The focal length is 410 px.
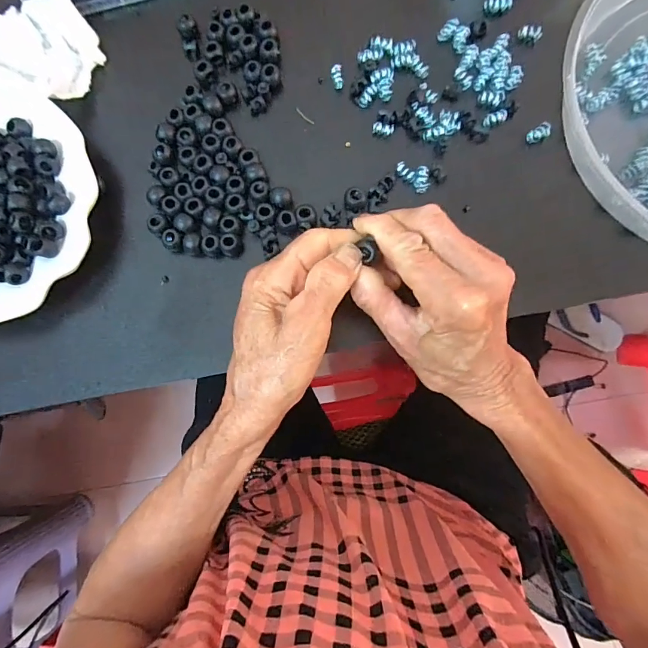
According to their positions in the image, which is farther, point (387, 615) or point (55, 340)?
point (55, 340)

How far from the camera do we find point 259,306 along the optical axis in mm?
223

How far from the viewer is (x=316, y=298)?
0.706 ft

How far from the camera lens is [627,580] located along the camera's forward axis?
0.262 meters

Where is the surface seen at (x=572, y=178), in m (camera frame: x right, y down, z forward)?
(0.170, -0.101, 0.298)

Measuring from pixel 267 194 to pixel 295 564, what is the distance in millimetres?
243

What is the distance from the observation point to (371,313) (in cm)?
24.3

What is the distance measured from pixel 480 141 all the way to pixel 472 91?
36 mm

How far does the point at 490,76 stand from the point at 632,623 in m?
0.365

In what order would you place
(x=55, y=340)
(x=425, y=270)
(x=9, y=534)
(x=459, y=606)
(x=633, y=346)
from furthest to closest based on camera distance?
1. (x=633, y=346)
2. (x=9, y=534)
3. (x=55, y=340)
4. (x=459, y=606)
5. (x=425, y=270)

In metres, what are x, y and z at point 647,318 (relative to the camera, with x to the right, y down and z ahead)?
(0.914, -0.018, 1.240)

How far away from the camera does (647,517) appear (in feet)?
0.853

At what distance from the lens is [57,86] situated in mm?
291

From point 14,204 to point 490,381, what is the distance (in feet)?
1.079

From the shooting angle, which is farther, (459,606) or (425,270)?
(459,606)

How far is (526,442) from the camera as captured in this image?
25.5cm

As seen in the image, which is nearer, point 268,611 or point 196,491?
point 268,611

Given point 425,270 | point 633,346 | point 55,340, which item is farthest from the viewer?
point 633,346

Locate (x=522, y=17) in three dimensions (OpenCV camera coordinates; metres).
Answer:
(0.153, -0.239, 0.331)

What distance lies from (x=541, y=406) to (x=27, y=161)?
38.1 cm

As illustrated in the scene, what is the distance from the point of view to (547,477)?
257 mm

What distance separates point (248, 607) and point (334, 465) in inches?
7.54

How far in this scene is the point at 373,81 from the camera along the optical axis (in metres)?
0.300
